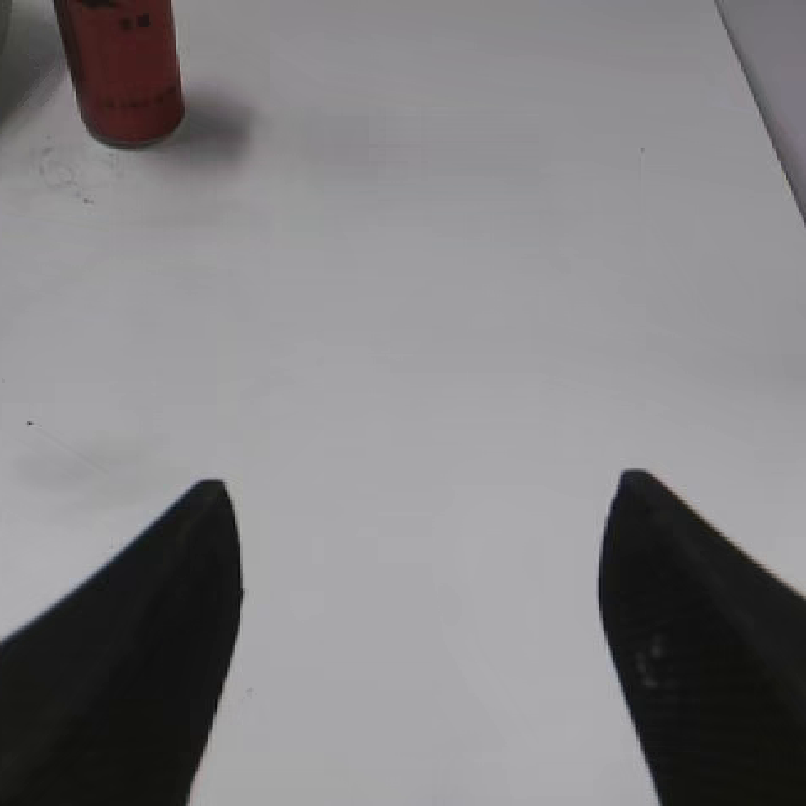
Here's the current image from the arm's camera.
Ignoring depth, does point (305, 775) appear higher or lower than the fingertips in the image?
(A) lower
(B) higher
(A) lower

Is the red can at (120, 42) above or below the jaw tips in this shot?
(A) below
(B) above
(B) above

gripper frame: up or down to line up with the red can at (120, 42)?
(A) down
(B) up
(B) up

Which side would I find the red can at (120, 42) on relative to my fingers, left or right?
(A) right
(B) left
(B) left

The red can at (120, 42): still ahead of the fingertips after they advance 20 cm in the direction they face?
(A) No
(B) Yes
(B) Yes

